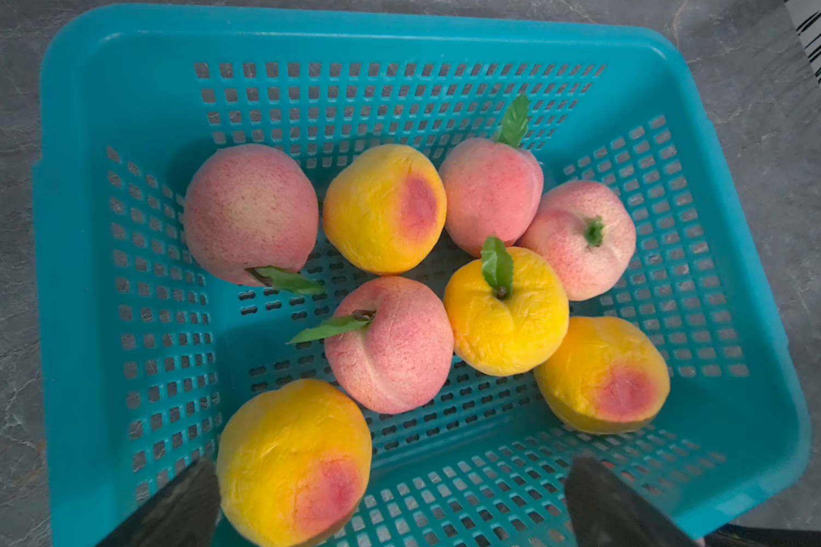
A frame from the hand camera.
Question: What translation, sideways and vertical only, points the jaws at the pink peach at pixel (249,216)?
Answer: Left: 6.8 centimetres and up: 2.8 centimetres.

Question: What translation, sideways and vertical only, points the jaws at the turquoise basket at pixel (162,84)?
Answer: Left: 10.6 centimetres and up: 8.1 centimetres.

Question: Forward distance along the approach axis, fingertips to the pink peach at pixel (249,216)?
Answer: 10.5 centimetres.

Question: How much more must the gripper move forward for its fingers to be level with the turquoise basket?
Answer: 12.5 centimetres.

